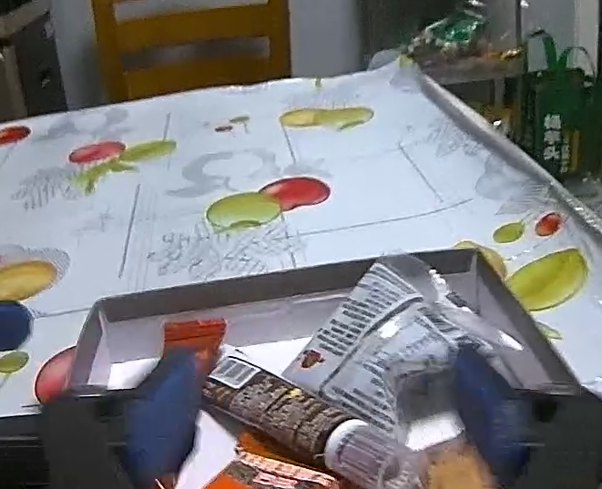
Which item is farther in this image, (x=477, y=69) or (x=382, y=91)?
(x=477, y=69)

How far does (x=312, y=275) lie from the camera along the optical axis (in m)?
0.334

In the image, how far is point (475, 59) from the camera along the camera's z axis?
1.422 m

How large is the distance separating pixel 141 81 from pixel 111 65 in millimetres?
78

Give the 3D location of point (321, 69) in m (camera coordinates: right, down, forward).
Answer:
(0.047, -0.421, 1.604)

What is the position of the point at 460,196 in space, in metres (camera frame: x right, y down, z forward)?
(0.108, -0.032, 0.453)

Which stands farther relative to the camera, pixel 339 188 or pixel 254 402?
pixel 339 188

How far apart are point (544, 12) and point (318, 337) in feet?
5.143

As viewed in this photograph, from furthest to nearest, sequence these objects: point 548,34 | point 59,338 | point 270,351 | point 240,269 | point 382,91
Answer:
point 548,34, point 382,91, point 240,269, point 59,338, point 270,351

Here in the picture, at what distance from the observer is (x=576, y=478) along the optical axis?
0.236ft

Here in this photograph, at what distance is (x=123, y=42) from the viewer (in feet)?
4.486

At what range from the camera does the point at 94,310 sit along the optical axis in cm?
31.5

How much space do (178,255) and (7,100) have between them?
93.2cm

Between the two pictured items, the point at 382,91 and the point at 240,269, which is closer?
the point at 240,269

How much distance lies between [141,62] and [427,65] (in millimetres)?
638

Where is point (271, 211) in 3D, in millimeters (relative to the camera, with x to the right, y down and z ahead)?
(-20, -23, 477)

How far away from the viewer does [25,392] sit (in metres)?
0.324

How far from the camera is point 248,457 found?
245 millimetres

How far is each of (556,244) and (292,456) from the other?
0.667 ft

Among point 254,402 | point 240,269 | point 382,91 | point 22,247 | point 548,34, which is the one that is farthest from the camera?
point 548,34

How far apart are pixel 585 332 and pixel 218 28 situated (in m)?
1.220

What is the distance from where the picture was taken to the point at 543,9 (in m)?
1.595

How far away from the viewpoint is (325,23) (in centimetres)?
155.2
